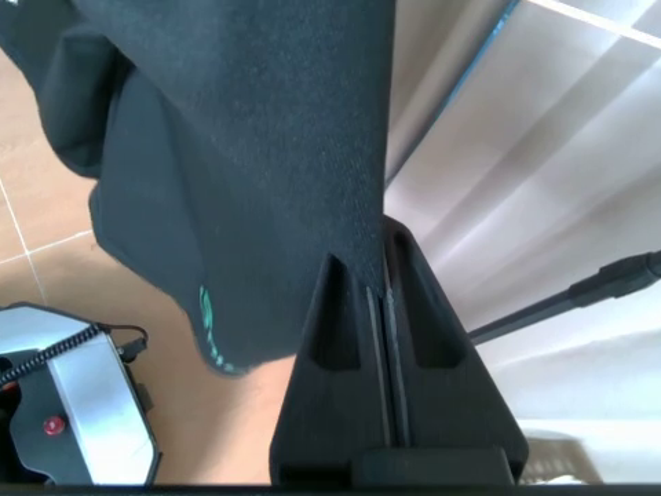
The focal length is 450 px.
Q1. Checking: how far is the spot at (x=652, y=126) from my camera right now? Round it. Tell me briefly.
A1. Around 54 cm.

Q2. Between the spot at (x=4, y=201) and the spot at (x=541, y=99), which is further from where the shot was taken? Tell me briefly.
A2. The spot at (x=4, y=201), it's more distant.

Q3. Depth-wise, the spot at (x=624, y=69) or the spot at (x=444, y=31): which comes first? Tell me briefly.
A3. the spot at (x=624, y=69)

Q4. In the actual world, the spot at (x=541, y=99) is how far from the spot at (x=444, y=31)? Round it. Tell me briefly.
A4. approx 20 cm

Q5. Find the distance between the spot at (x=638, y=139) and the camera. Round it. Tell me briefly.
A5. Roughly 56 cm.

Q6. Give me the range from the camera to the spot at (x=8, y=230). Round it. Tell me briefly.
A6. The camera is 104 cm from the spot at (x=8, y=230).

